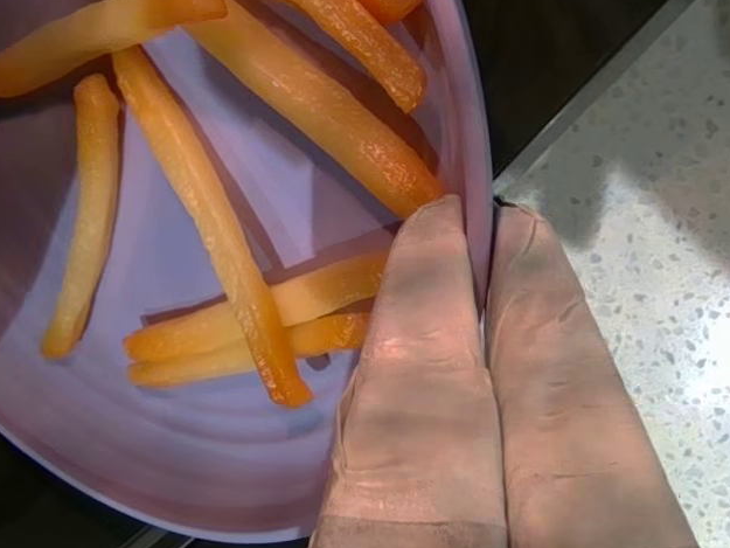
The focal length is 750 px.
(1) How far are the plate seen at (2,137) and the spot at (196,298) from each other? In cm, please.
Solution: The distance is about 6.8 centimeters.
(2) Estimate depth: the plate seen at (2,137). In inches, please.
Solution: Roughly 7.9 inches from the viewpoint.
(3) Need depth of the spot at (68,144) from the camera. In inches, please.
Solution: Roughly 7.9 inches from the viewpoint.
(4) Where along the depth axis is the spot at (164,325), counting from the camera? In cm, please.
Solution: Its depth is about 18.9 centimeters.
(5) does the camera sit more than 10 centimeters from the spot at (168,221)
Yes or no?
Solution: yes
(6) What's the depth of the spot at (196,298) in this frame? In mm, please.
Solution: That's 191 millimeters.
